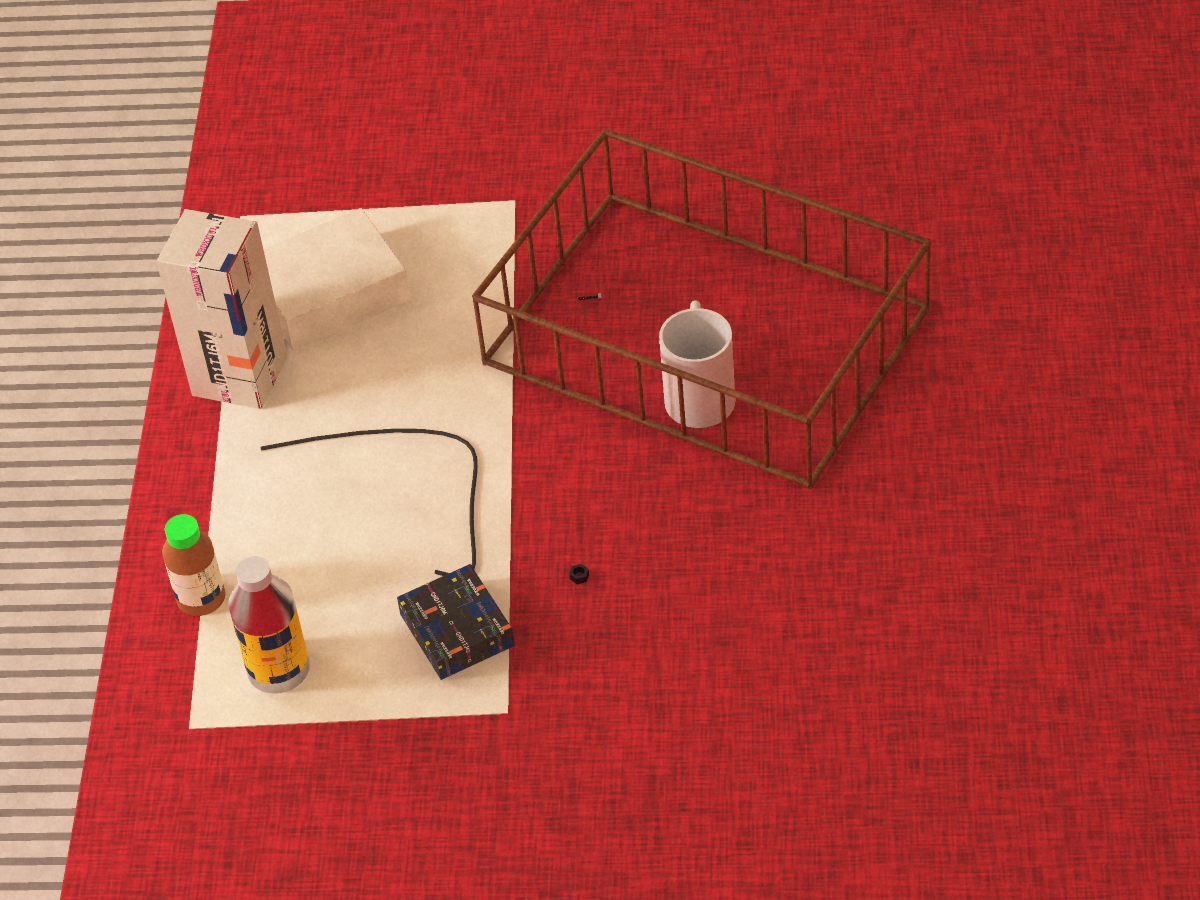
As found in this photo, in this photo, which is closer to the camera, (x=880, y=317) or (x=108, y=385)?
(x=880, y=317)

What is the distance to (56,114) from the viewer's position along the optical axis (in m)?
4.466

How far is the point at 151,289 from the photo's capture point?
4.207 metres

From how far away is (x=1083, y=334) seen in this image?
2864 mm

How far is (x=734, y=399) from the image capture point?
2828mm

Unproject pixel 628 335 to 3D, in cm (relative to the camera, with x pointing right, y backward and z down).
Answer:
(2.8, -290.6, -11.4)

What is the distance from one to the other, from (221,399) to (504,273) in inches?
12.08

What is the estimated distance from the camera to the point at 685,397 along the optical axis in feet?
9.149

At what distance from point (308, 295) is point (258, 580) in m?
0.450

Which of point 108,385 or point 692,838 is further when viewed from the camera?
point 108,385

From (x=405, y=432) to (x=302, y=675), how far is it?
0.303m

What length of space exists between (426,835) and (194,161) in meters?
0.908

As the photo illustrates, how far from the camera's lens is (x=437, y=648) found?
2633 millimetres

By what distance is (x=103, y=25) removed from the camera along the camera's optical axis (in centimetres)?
459.3

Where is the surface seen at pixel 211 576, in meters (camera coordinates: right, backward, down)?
(-0.357, -2.683, 0.116)

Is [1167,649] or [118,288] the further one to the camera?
[118,288]

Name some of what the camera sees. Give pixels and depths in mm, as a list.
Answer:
- box (455, 621): 2651 mm

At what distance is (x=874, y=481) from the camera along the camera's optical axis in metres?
2.762
